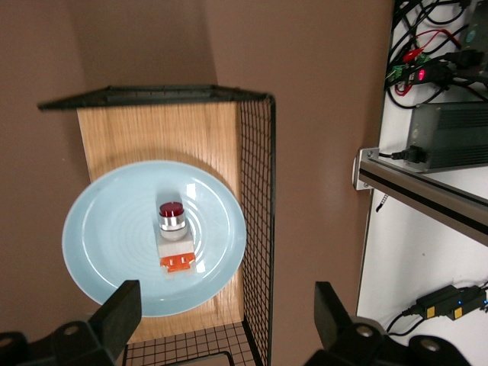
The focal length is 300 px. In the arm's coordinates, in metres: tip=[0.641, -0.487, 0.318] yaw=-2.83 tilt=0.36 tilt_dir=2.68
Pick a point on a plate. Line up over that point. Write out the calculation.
Plate: at (110, 230)
Going straight down, the gripper lands at: (196, 195)
Offset right in the picture ≈ -0.090 m
Offset up in the picture ≈ -0.030 m
Picture right, in the arm's axes = (cos(yaw), sin(yaw)) = (cos(-2.83), sin(-2.83)) = (-0.952, -0.307)
Picture up, in the arm's axes = (-sin(yaw), cos(yaw)) = (0.307, -0.952)
Move = offset right × picture right + offset up × picture up = -0.090 × (-0.952, -0.307) + (-0.030) × (0.307, -0.952) = (0.076, 0.056) m
New position = tip + move = (0.641, -0.487) + (0.076, 0.056) = (0.717, -0.431) m
Length of the move = √(0.076² + 0.056²) = 0.094 m
Lined up already (within 0.02 m)? 0.094 ≥ 0.02, so no
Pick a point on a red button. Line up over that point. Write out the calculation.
Red button: at (171, 209)
Going straight down, the gripper lands at: (196, 195)
Offset right in the picture ≈ -0.027 m
Offset up in the picture ≈ -0.009 m
Picture right, in the arm's axes = (cos(yaw), sin(yaw)) = (cos(-2.83), sin(-2.83)) = (-0.952, -0.307)
Picture up, in the arm's axes = (-sin(yaw), cos(yaw)) = (0.307, -0.952)
Move = offset right × picture right + offset up × picture up = -0.027 × (-0.952, -0.307) + (-0.009) × (0.307, -0.952) = (0.023, 0.017) m
New position = tip + move = (0.641, -0.487) + (0.023, 0.017) = (0.664, -0.470) m
Length of the move = √(0.023² + 0.017²) = 0.029 m
Lined up already (within 0.02 m)? 0.029 ≥ 0.02, so no
